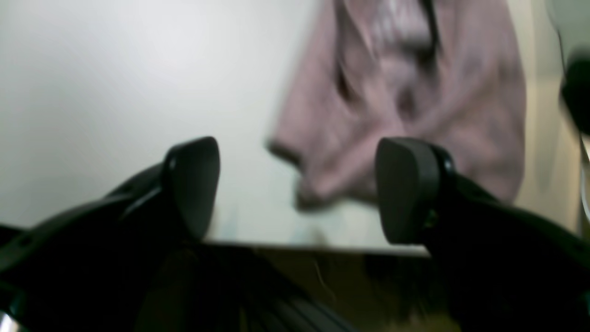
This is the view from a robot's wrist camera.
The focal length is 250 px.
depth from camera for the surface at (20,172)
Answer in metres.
0.104 m
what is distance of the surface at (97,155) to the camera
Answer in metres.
0.117 m
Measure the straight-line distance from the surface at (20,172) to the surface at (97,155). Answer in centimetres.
2.8 cm
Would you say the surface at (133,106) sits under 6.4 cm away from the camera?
no
